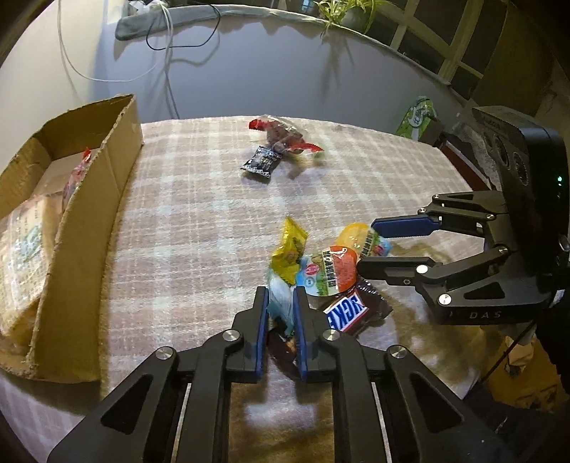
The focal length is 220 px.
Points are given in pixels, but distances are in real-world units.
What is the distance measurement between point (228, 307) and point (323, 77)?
751 mm

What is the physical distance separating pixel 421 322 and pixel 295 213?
0.482 ft

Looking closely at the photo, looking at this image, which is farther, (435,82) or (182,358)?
(435,82)

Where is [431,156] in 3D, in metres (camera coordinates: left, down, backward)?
(-0.321, -0.171, -0.366)

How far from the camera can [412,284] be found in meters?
0.118

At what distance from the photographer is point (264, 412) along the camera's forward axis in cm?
9.5

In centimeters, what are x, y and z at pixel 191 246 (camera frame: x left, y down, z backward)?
(6.5, 0.7, -15.0)

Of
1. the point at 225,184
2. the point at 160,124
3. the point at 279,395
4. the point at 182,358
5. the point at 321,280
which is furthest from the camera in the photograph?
the point at 160,124

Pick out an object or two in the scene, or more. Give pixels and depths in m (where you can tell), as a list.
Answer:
- black sachet [259, 164]: 0.202 m
- checked pink-and-white tablecloth [185, 199]: 0.172 m
- clear red-ended packet [283, 137]

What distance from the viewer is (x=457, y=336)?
0.143m

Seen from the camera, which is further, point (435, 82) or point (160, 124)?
point (435, 82)

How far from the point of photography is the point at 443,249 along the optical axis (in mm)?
207

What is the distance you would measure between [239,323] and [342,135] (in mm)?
304

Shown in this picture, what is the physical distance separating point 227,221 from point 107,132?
200mm

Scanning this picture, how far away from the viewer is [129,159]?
6.52 inches

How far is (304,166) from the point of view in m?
0.230

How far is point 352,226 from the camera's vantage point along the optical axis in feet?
0.556

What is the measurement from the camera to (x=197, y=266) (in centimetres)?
14.2
